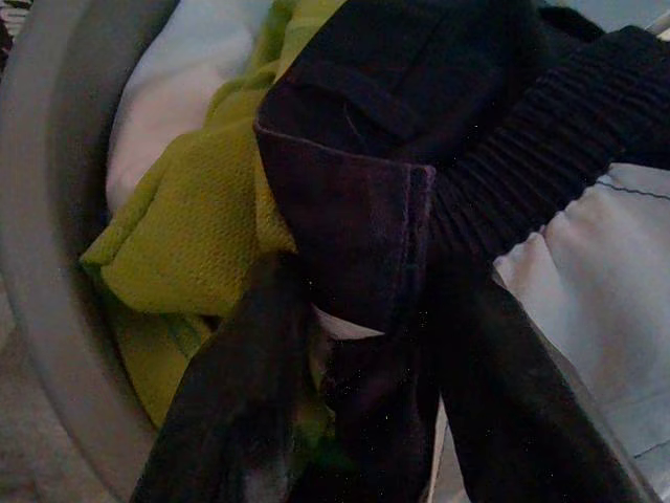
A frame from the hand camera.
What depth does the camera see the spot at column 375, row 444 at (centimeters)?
Looks like 9.1 centimeters.

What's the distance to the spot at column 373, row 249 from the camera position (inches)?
Somewhere near 3.1 inches.

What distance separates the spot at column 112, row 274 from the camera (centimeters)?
The camera is 9.8 centimeters from the spot at column 112, row 274.

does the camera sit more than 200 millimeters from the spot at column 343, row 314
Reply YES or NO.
NO

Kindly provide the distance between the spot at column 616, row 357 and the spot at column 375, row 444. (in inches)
Looks like 2.2 inches.

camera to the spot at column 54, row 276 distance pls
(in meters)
Its depth is about 0.097 meters.

